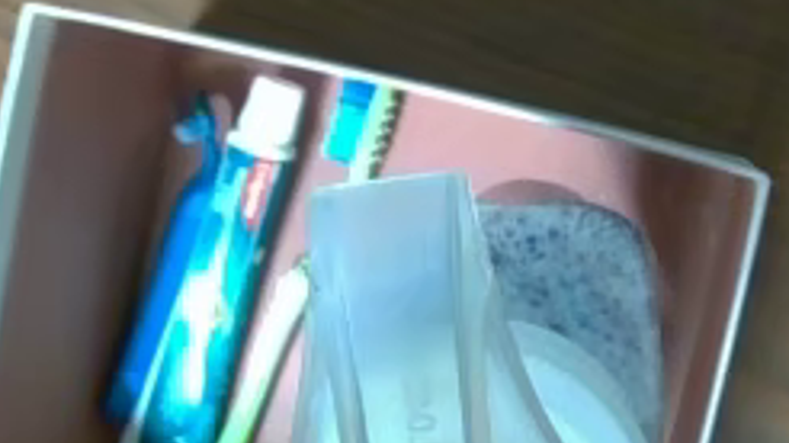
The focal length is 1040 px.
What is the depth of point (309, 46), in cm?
34.7
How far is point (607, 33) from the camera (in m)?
0.326
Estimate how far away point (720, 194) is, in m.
0.295
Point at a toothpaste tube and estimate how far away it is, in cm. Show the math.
Location: (174, 373)
Edge pixels: (160, 260), (256, 287)
Span in pixels = sqrt((256 - 160)**2 + (287 - 260)**2) = 100 px
Physical span ~ 3.2 cm
Depth = focal length * physical span / span in pixels = 1040 * 3.2 / 100 = 33.3 cm
